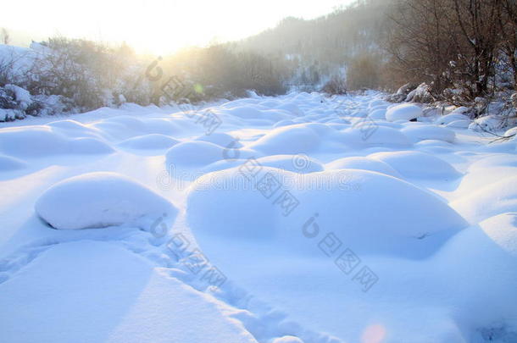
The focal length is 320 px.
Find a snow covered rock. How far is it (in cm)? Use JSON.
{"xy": [321, 196], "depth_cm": 262.4}
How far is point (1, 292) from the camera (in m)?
1.85
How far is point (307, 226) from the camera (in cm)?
246.9
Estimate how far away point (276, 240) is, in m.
2.45
